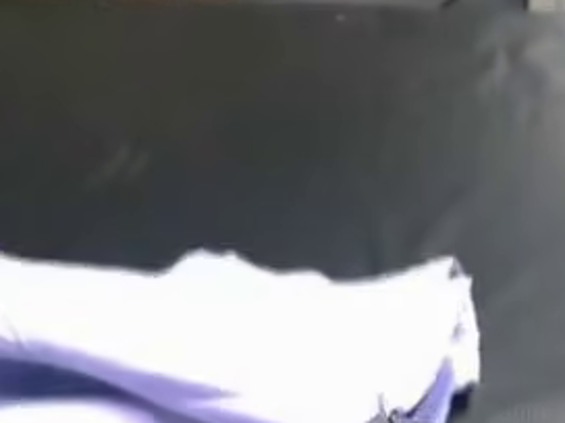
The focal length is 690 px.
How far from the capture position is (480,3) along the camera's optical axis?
238.1cm

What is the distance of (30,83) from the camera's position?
55.6cm

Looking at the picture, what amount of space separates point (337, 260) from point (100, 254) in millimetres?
133

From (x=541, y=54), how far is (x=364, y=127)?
0.490 feet

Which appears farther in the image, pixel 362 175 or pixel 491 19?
pixel 491 19

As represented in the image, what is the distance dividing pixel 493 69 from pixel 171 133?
228mm

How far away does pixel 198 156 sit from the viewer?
44.9 cm

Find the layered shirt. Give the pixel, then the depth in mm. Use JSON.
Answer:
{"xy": [106, 355], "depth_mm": 288}

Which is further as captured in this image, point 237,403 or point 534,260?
point 534,260

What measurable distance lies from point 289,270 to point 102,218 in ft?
0.407

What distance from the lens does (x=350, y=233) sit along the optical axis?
1.220 feet

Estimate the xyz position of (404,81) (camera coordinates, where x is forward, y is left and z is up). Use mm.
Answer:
(484, -86, 91)

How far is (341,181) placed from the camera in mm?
409

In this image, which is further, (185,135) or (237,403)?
(185,135)

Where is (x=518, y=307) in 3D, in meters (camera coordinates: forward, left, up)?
(0.313, -0.112, -0.046)

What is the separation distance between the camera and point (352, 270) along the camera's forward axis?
350mm

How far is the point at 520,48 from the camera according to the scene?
19.56 inches

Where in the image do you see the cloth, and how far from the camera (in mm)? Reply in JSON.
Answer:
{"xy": [350, 351], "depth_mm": 290}

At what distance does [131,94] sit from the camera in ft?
1.710
